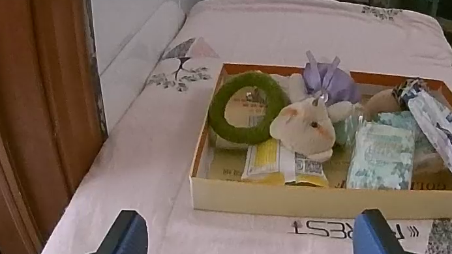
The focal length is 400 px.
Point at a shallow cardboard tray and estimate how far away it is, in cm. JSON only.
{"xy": [348, 203], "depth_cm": 31.6}
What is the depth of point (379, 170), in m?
0.326
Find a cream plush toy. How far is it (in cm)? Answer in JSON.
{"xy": [306, 128], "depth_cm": 35.3}
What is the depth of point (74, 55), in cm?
32.5
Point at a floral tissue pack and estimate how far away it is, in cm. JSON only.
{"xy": [381, 156], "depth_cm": 33.5}
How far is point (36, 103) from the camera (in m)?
0.294
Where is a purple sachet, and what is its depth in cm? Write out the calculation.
Location: (325, 79)
Edges: (301, 75), (358, 87)
Size in pixels = sqrt((358 - 301)^2 + (87 - 75)^2) = 58 px
Actual size: about 5.7 cm
Distance from the camera = focal length * actual size / size in pixels = 400 * 5.7 / 58 = 39.3 cm
